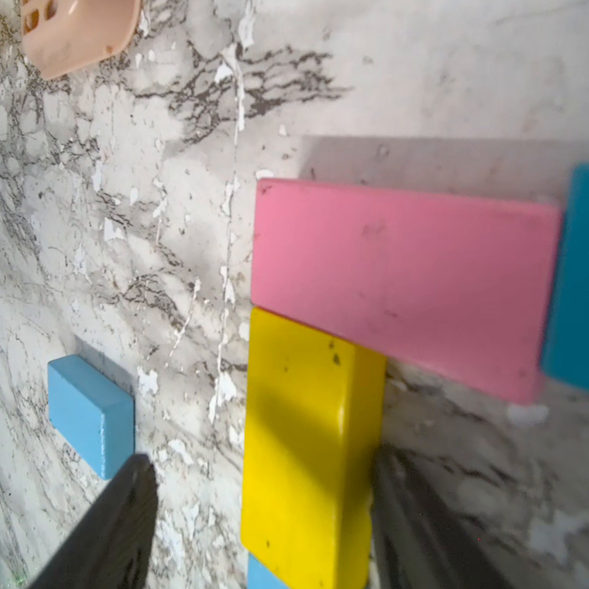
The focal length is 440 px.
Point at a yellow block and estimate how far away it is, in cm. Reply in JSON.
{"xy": [313, 377], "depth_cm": 9.4}
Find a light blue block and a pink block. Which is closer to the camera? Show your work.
Light blue block: pixel (89, 404), depth ≈ 17.8 cm
Pink block: pixel (417, 274), depth ≈ 7.7 cm
Depths: 7.7 < 17.8
Closer to the camera: pink block
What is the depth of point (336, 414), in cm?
9.1
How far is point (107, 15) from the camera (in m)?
0.155
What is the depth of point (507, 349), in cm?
6.8
